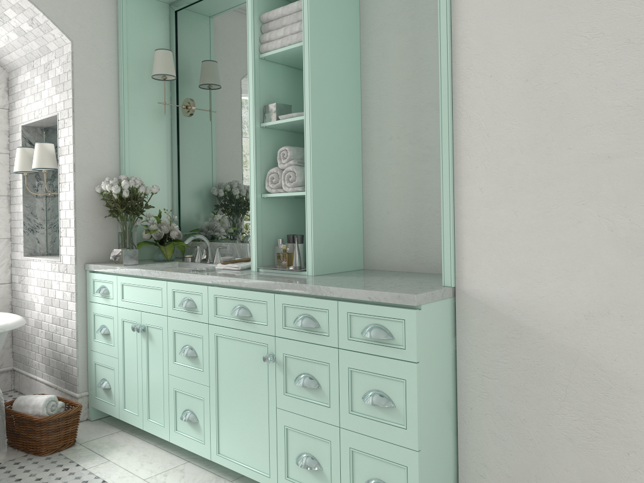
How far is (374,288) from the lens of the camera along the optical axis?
2.39 m

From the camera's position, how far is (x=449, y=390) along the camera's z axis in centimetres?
240

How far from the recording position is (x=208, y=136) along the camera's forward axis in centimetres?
425

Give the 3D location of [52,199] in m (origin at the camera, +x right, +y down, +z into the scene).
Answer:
(-2.26, -0.15, 4.67)

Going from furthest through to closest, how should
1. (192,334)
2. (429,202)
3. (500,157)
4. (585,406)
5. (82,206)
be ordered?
(82,206) > (192,334) > (429,202) > (500,157) > (585,406)

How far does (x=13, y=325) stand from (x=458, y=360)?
3115 millimetres

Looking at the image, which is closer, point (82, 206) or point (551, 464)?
point (551, 464)

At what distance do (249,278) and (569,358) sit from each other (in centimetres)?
155

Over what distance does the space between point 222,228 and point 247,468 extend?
1785 millimetres

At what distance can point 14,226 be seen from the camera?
15.6 ft

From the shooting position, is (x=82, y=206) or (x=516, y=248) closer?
(x=516, y=248)

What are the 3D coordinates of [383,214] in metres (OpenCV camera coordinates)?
(0.35, -0.02, 3.18)

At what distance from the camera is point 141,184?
4063mm

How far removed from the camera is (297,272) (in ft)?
9.99

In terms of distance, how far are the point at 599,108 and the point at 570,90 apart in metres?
0.13

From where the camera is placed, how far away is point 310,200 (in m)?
2.96

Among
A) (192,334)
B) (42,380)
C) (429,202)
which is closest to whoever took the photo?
(429,202)

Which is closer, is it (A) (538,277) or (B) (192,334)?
(A) (538,277)

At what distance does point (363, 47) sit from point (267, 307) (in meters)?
1.61

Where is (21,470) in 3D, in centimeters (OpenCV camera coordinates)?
(-176, 148, 326)

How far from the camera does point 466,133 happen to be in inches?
93.6

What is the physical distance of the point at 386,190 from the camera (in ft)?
10.4

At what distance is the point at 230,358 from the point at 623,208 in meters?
2.02
